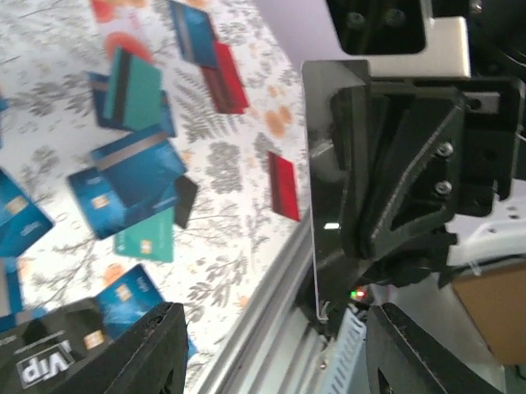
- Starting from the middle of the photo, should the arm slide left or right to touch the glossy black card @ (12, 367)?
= left
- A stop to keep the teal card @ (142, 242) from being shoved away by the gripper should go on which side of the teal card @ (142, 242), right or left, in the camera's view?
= left
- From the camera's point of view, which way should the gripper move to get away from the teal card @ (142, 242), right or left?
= right
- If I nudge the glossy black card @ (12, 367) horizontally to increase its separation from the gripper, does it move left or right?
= left
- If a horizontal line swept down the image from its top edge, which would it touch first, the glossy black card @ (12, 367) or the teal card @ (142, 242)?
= the teal card
